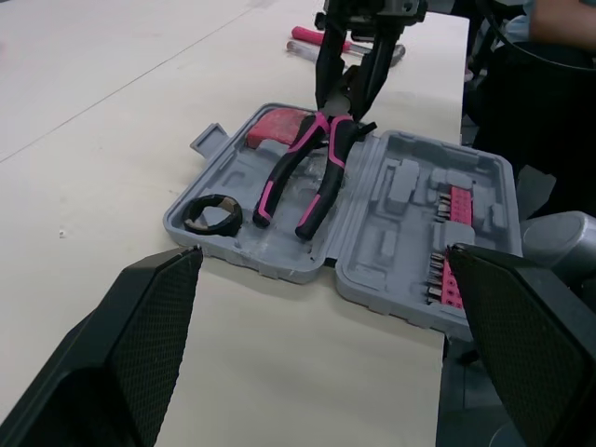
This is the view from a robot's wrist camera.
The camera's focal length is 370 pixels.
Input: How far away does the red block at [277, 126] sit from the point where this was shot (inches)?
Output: 13.8
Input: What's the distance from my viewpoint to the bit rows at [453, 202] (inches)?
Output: 11.6
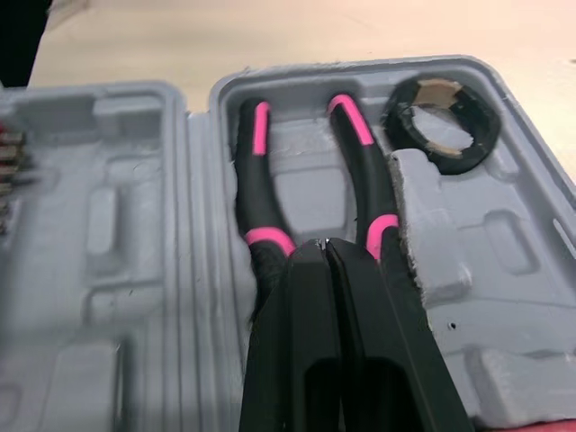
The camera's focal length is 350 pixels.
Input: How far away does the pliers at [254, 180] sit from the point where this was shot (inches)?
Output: 4.8
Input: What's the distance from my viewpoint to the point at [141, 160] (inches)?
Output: 5.5
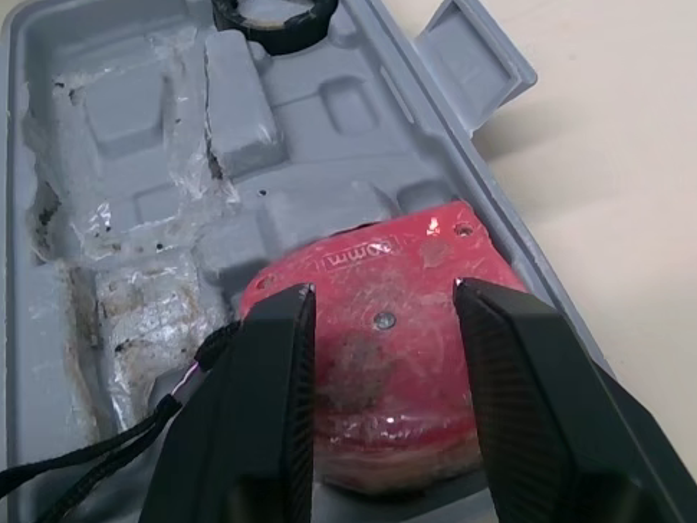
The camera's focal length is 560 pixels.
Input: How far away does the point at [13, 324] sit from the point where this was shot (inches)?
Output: 5.2
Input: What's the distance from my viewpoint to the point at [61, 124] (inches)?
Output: 7.4
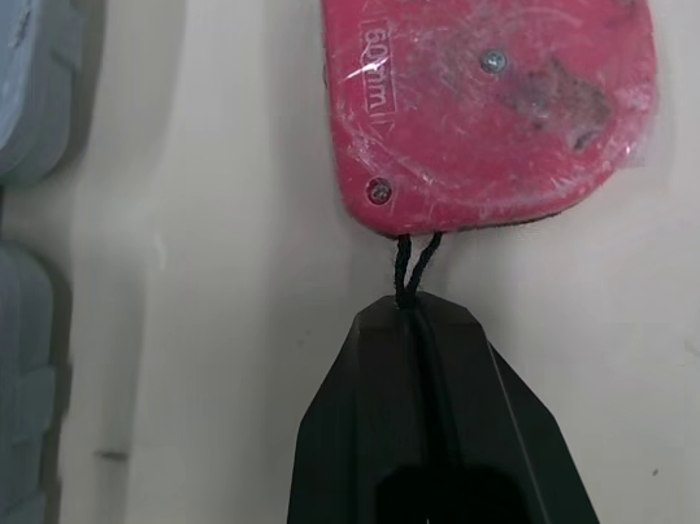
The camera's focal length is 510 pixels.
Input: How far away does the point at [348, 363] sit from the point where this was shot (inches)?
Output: 2.9
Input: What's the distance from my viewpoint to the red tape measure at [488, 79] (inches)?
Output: 3.5
